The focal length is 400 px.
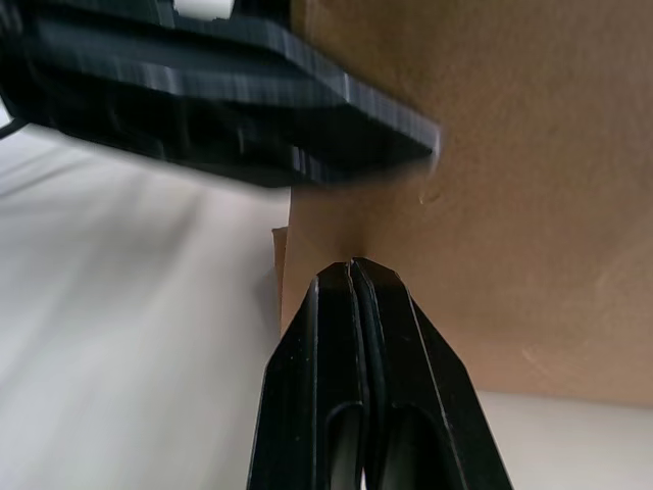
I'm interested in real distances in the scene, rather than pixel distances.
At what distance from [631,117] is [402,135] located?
1.54 inches

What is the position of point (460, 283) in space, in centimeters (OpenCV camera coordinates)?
(3.4, 1.0, 9.9)

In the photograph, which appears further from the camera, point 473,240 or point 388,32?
point 473,240

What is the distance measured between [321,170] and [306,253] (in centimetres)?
2.8

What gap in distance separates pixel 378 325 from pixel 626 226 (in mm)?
58

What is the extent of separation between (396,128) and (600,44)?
1.33 inches

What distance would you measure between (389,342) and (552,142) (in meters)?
0.05

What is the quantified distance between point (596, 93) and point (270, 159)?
5.9 centimetres

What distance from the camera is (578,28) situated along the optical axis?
0.203ft

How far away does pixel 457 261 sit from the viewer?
0.309 ft

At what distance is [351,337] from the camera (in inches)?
2.54

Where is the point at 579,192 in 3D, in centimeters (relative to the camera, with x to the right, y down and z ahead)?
(5.0, -1.0, 7.8)

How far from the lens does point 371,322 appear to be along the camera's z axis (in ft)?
0.22

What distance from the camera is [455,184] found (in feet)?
0.27

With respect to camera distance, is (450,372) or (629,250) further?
(629,250)

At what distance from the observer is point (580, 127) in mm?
71

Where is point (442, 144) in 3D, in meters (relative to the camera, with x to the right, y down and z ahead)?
(0.023, -0.019, 0.076)

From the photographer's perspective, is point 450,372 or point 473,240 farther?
point 473,240

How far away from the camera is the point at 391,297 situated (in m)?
0.07

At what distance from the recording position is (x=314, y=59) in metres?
0.07

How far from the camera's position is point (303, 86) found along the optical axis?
0.07 meters
